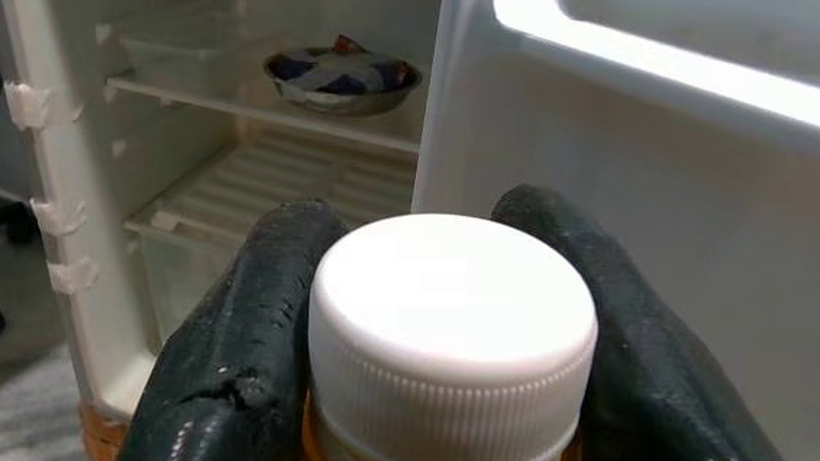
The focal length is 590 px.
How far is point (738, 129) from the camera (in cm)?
18.5
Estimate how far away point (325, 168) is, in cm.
81.7
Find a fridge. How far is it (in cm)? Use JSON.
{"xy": [610, 9], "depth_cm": 26.2}
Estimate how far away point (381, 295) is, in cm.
6.1
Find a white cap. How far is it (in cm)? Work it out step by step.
Pixel: (452, 326)
Edge pixels: (310, 324), (587, 377)
Size in pixels = sqrt((587 - 310)**2 + (377 - 324)**2) = 282 px
Actual size ~ 2.9 cm
Distance = focal length * actual size / size in pixels = 590 * 2.9 / 282 = 6.1 cm
